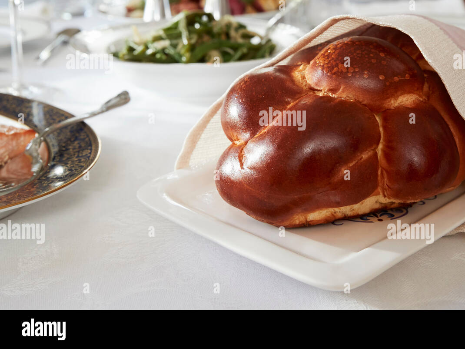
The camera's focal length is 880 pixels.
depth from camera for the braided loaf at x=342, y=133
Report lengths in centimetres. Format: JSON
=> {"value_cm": 68.2}
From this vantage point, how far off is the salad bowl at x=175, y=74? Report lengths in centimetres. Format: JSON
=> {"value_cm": 94.9}
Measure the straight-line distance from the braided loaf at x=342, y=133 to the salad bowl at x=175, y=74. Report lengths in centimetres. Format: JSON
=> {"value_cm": 31.9}
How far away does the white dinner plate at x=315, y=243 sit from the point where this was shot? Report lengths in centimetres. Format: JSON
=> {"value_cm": 68.7}
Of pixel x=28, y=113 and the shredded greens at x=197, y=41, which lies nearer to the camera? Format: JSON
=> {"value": "pixel x=28, y=113"}
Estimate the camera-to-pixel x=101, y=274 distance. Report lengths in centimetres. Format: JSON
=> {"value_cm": 68.2}
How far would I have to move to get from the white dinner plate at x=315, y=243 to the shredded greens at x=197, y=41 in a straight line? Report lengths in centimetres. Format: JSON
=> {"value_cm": 41.6}
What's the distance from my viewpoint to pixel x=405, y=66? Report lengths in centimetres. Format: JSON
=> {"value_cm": 71.7}
